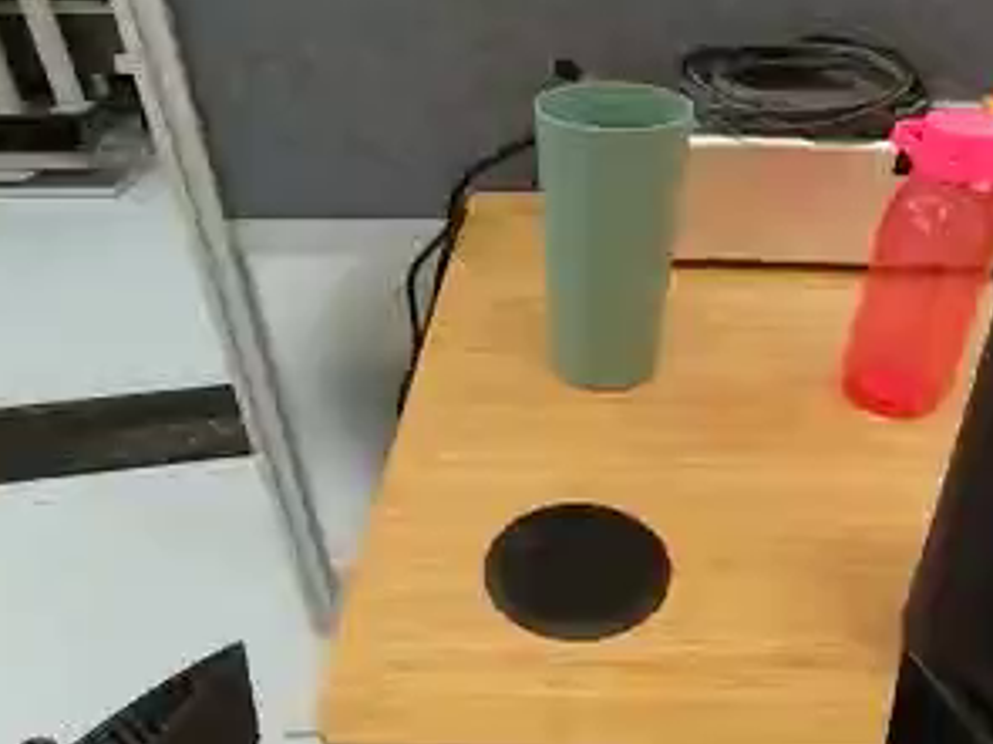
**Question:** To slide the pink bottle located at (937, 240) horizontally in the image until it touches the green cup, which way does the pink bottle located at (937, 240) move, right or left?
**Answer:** left

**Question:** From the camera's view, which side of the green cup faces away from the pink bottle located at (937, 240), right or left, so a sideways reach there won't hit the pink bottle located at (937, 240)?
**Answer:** left

